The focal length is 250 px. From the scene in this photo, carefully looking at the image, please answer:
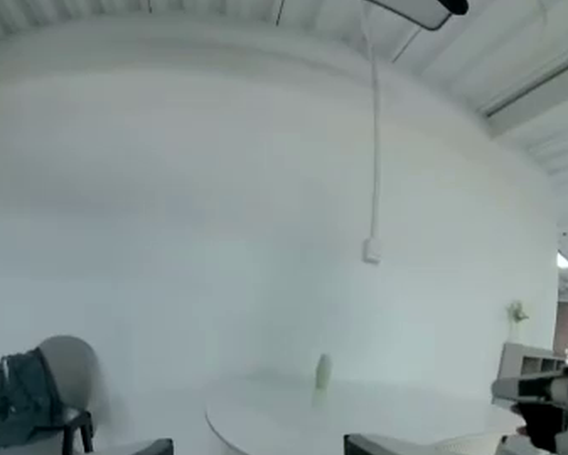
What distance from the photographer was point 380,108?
53.76 inches

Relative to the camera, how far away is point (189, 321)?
858 millimetres

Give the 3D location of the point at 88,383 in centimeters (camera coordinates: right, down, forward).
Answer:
(-70.5, 51.6, 62.5)

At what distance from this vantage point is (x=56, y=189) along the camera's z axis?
2.839 feet

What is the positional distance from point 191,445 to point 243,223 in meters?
0.942

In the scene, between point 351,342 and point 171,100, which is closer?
point 351,342

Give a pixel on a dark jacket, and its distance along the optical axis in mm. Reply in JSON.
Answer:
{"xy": [27, 400], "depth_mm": 482}

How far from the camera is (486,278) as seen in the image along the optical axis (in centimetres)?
129.9

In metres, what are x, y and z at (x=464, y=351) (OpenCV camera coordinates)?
(1.018, 0.601, 1.145)

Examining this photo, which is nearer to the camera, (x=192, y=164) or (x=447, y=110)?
(x=192, y=164)

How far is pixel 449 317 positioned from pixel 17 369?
1942 millimetres

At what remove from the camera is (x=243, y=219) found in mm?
1016

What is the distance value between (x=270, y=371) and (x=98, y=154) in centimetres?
116.7

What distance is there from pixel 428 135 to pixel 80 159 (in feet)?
5.734

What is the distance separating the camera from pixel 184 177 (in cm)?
100.6

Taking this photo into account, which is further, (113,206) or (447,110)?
(447,110)

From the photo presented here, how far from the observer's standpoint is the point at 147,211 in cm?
93.4

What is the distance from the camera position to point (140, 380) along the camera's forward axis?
0.744 metres
